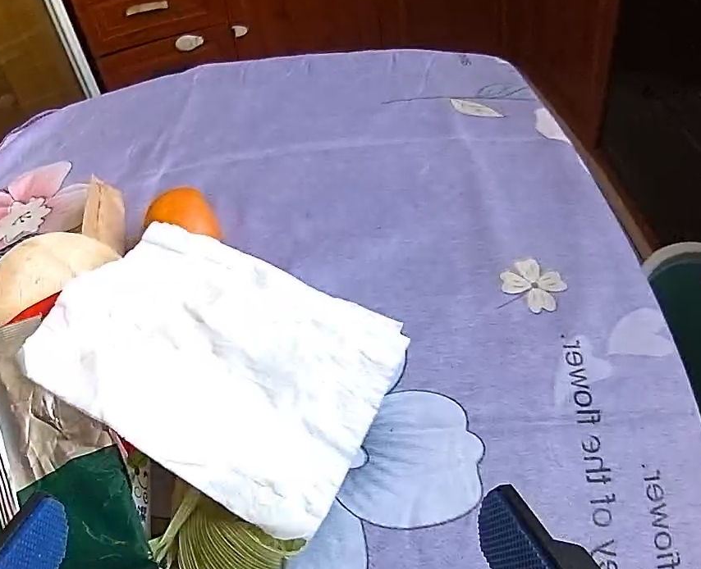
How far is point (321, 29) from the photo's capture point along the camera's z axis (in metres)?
1.296

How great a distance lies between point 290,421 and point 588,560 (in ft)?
0.385

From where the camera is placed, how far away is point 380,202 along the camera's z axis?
0.340 m

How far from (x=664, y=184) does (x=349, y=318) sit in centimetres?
86.6

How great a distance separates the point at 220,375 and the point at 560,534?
158 millimetres

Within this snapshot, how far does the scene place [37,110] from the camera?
1048 millimetres

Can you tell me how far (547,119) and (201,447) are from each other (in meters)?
0.396

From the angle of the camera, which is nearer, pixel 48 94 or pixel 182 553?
pixel 182 553

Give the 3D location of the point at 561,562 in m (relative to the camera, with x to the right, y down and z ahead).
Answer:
(0.041, 0.049, 0.077)

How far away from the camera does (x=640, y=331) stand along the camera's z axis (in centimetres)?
25.4

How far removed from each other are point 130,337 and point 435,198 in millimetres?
230

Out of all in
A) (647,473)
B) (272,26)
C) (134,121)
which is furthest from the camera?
(272,26)

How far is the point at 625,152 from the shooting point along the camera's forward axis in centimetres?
92.1

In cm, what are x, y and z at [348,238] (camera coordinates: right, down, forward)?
(-0.1, -2.9, 31.7)

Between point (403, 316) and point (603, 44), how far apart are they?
3.136 ft

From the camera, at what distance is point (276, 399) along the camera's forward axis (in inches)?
6.89

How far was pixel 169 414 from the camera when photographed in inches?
6.29

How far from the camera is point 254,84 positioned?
0.488 metres

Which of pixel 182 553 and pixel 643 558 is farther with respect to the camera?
pixel 643 558

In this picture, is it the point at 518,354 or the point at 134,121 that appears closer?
the point at 518,354

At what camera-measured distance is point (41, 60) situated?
1071 mm

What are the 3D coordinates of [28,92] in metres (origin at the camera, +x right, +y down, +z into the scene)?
(-0.766, -0.513, 1.006)

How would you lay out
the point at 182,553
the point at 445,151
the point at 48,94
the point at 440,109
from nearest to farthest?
the point at 182,553 < the point at 445,151 < the point at 440,109 < the point at 48,94
